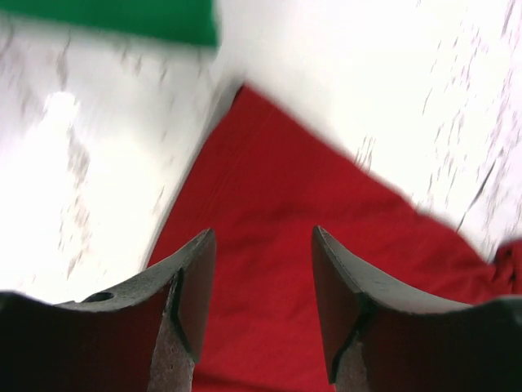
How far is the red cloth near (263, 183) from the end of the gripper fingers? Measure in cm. Distance is 7.6 cm.
